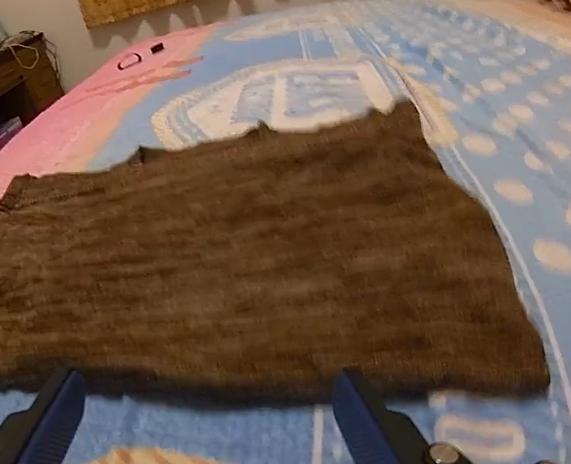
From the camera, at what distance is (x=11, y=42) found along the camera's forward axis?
5.492ft

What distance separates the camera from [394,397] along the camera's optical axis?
0.517 ft

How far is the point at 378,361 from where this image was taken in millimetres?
168

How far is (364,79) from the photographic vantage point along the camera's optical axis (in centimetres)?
48.0

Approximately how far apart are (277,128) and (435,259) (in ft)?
0.784

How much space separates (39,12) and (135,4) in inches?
25.66

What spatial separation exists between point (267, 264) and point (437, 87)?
1.100 ft

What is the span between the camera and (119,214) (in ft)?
0.972

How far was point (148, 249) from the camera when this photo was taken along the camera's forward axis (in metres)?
0.257

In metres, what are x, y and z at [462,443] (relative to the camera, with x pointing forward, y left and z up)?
(0.135, -0.076, -0.081)

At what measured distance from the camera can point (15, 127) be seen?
1.719 metres

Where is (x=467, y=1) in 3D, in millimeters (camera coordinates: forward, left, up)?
(1028, -609, 721)

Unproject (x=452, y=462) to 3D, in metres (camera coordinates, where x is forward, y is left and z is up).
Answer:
(0.071, -0.039, -0.047)

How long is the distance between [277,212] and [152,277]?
0.090 m

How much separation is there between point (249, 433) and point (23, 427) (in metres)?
0.108

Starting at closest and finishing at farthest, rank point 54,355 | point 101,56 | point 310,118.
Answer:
1. point 54,355
2. point 310,118
3. point 101,56

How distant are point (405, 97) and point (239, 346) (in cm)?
34.4

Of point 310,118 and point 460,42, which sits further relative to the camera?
point 460,42

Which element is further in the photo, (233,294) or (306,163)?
(306,163)

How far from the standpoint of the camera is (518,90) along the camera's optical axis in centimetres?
40.1

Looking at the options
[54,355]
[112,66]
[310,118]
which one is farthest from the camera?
[112,66]

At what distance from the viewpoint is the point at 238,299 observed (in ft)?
0.698

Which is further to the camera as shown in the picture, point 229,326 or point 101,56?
point 101,56
